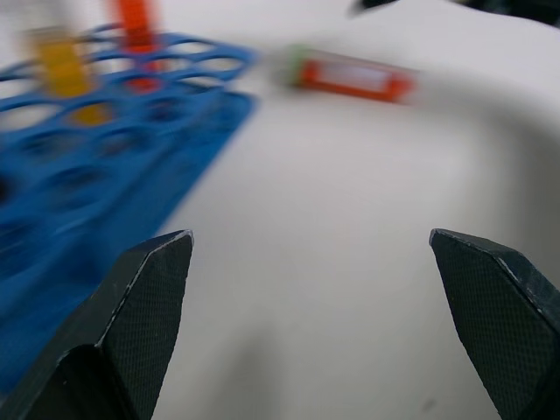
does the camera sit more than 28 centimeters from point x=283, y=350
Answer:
no
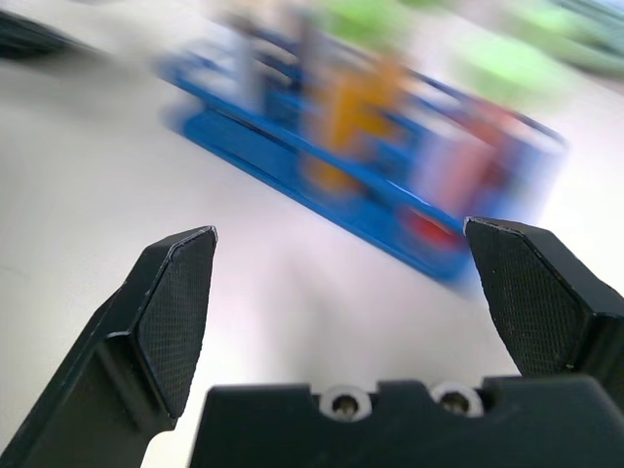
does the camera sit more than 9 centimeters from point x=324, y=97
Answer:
yes
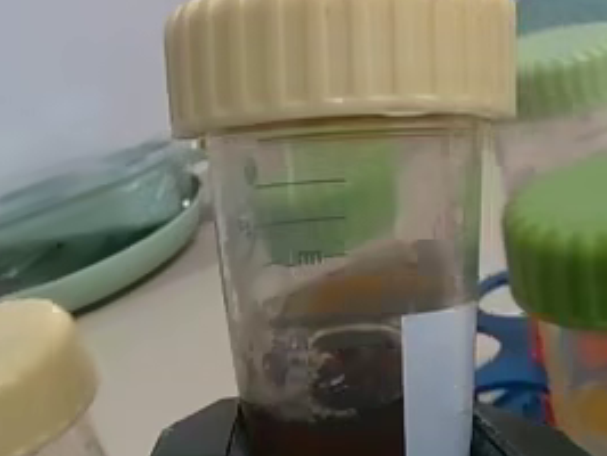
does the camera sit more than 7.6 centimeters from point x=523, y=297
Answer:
yes
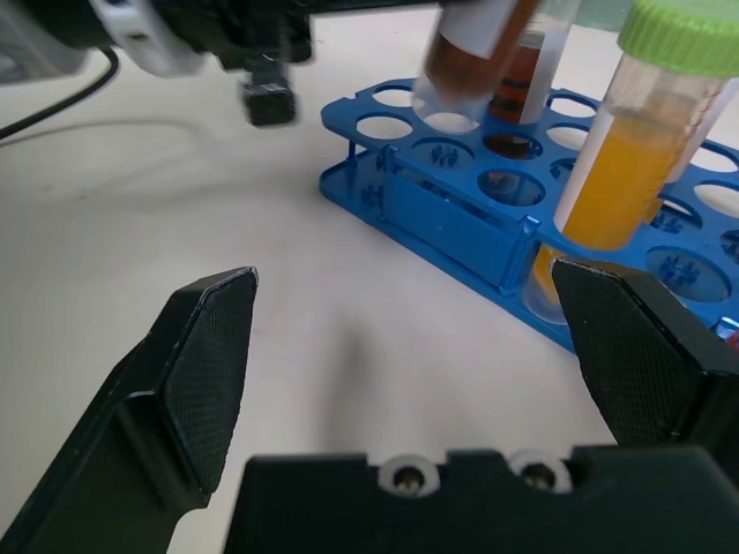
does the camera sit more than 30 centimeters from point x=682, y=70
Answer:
no
